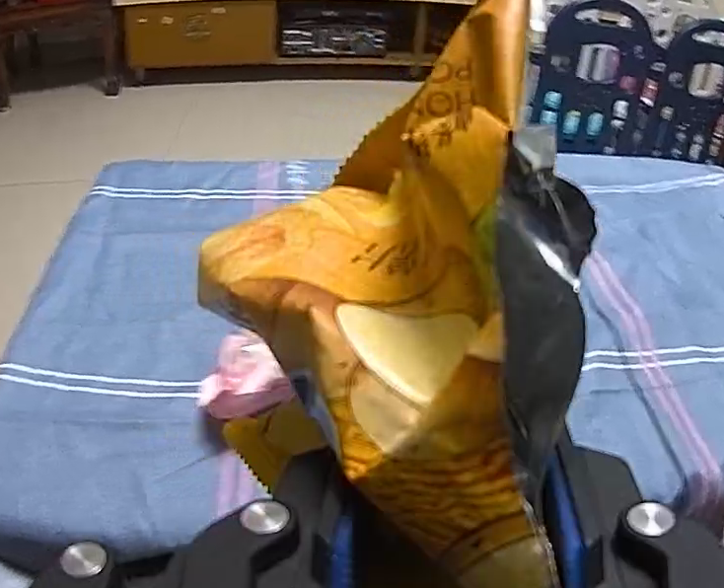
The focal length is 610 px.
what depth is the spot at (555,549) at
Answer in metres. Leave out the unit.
0.081
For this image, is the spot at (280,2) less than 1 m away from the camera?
No.
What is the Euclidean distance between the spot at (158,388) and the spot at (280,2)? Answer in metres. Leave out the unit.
2.102
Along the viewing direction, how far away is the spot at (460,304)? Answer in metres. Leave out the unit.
0.097
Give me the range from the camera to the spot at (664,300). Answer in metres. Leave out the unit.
0.569
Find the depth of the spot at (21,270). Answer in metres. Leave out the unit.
1.382
